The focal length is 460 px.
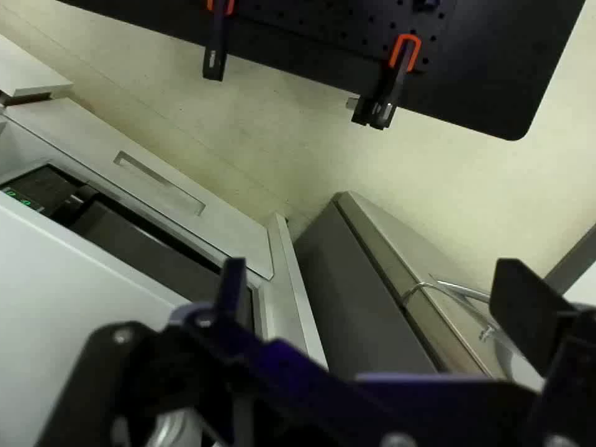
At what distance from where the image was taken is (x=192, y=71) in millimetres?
1380

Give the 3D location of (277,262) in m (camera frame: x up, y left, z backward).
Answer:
(-0.109, 0.057, -1.256)

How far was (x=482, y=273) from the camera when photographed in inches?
67.36

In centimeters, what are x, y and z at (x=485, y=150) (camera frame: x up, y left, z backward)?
(24.4, -62.5, -155.0)

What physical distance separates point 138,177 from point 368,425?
1159mm

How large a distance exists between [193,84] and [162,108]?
0.406ft

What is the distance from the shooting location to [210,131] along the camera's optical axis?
4.763 feet

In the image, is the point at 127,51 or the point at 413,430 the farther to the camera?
the point at 127,51

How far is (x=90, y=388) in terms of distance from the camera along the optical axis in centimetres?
8.9

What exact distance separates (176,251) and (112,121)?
63.8 cm

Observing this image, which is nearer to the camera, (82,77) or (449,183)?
(82,77)

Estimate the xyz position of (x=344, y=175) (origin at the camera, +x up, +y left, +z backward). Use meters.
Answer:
(0.163, -0.157, -1.546)

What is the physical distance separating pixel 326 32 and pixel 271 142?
912 millimetres

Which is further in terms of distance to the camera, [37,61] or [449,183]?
[449,183]

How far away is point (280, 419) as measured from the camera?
87 millimetres

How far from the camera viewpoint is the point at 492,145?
1.547 meters

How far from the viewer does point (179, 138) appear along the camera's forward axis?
56.96 inches

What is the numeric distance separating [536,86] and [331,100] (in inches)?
35.10

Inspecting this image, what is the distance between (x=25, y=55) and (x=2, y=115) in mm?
318

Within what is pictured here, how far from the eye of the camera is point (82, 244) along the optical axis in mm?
630

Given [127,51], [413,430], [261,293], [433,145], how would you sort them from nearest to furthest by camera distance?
1. [413,430]
2. [261,293]
3. [127,51]
4. [433,145]

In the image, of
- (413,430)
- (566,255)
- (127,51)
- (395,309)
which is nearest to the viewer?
(413,430)

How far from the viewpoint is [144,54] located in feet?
4.425
